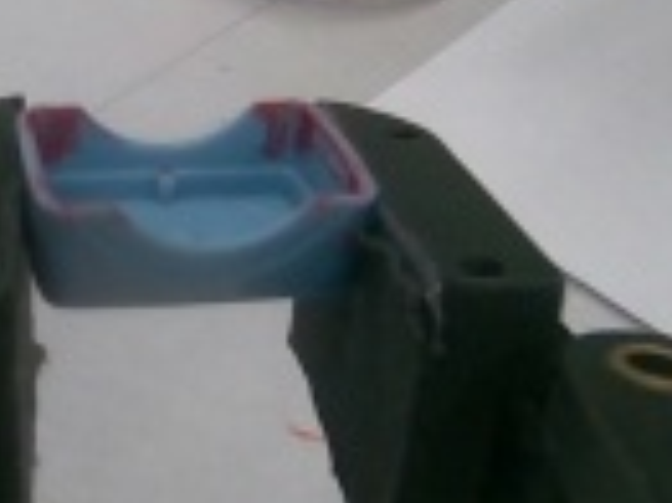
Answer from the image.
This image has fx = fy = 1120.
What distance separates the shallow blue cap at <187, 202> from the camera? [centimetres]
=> ~8 centimetres
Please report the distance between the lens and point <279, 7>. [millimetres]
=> ~254 millimetres
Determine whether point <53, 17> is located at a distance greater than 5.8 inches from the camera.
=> yes
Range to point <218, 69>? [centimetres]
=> ~24 centimetres
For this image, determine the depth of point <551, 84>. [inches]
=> ~10 inches
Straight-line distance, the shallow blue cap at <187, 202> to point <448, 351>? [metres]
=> ~0.02 metres
